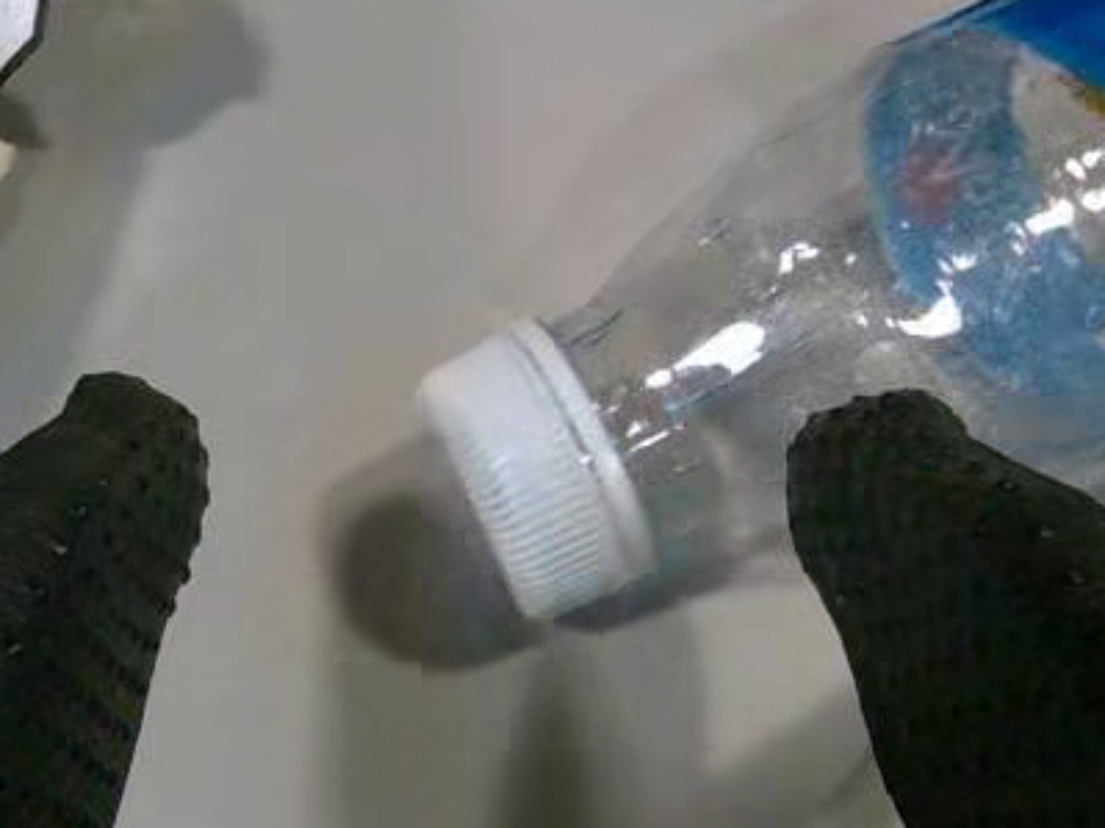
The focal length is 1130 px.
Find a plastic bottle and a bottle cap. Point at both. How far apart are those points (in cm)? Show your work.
Plastic bottle: pixel (1034, 220), depth ≈ 12.0 cm
Bottle cap: pixel (510, 408), depth ≈ 12.8 cm
Difference across the image ≈ 5.9 cm
Depth difference = 12.8 - 12.0 = 0.8 cm
Total distance = √(difference across the image² + depth difference²) = √(5.9² + 0.8²) = 6.0 cm
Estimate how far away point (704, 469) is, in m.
0.130
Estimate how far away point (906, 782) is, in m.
0.082
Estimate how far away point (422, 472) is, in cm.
15.9
